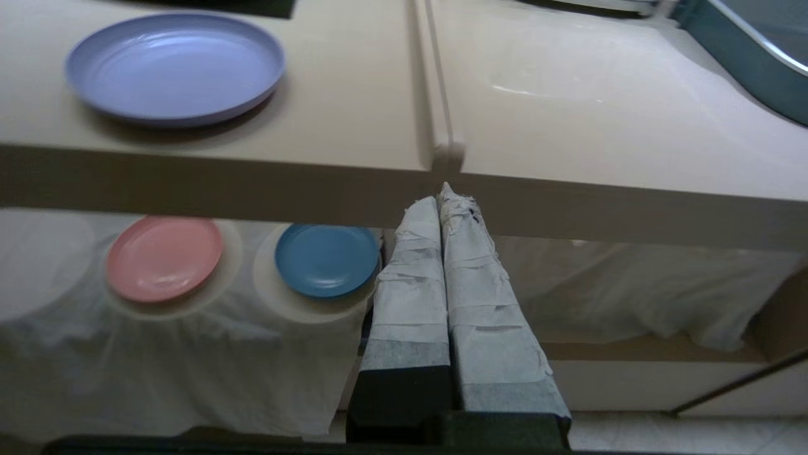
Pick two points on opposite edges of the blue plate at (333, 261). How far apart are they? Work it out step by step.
Actual size ≈ 19.2 cm
Opposite edges: (275, 259), (376, 263)
Size in pixels = sqrt((376 - 275)^2 + (263 - 259)^2) = 101 px
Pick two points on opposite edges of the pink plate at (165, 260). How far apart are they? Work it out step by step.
Actual size ≈ 19.8 cm
Opposite edges: (107, 257), (217, 263)
Size in pixels = sqrt((217 - 107)^2 + (263 - 257)^2) = 110 px
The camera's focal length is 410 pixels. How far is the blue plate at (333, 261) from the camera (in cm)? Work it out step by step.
Depth = focal length * actual size / size in pixels = 410 * 19.2 / 101 = 77.9 cm
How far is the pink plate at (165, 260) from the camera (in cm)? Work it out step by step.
Depth = focal length * actual size / size in pixels = 410 * 19.8 / 110 = 73.8 cm
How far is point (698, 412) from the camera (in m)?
1.193
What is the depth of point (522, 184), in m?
0.398
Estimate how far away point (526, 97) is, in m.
0.493
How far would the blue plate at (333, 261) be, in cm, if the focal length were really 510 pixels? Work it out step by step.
Depth = focal length * actual size / size in pixels = 510 * 19.2 / 101 = 97.0 cm
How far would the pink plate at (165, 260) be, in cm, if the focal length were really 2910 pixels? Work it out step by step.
Depth = focal length * actual size / size in pixels = 2910 * 19.8 / 110 = 523.8 cm
